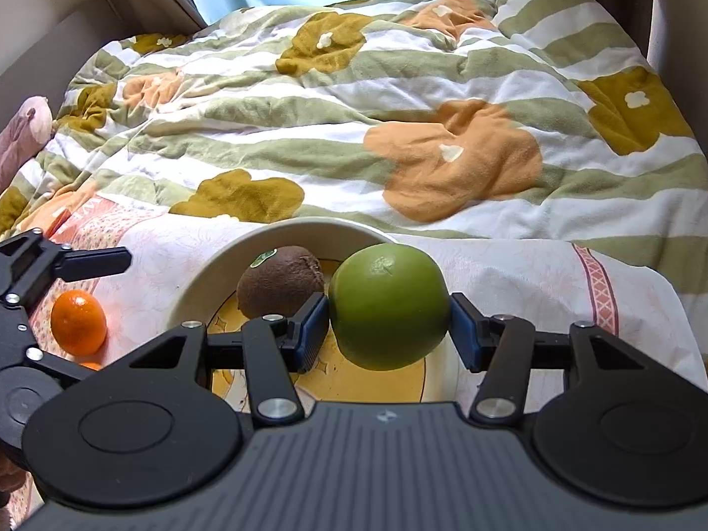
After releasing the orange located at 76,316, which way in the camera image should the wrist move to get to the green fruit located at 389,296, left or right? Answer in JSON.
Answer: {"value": "right"}
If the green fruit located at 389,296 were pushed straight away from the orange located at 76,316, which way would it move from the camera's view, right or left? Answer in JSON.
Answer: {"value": "right"}
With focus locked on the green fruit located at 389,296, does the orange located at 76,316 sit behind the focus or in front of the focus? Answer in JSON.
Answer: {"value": "behind the focus"}
